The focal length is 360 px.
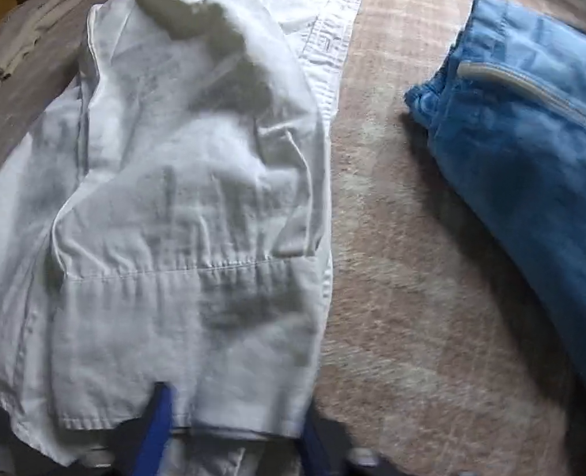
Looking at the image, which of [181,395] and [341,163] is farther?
[341,163]

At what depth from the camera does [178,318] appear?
0.108 meters

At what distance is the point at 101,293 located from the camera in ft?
0.369

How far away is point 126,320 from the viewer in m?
0.108

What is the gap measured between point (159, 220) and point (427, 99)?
139 millimetres

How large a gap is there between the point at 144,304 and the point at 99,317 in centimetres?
1.9

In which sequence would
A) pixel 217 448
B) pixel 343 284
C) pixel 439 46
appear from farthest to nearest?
pixel 439 46 > pixel 343 284 > pixel 217 448

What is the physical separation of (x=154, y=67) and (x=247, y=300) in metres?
0.159

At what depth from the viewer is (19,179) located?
0.559 ft

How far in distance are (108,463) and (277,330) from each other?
6.1 cm

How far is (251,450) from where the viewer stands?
94 millimetres

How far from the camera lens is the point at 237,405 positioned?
93 mm

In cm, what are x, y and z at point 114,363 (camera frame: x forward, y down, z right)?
(10.3, 4.1, -5.9)

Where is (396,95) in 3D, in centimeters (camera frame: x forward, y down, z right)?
(17.9, -7.8, 5.9)

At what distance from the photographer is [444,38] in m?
0.202

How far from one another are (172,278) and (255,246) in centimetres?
3.0

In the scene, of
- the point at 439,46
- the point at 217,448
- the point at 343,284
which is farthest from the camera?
the point at 439,46

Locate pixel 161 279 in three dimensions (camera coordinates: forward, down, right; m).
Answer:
(0.112, 0.013, -0.044)

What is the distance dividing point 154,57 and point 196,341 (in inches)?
6.90

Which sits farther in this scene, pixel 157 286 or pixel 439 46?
pixel 439 46

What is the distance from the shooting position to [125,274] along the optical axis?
114 mm

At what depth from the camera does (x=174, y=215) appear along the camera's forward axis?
0.121 meters

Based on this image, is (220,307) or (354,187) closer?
(220,307)
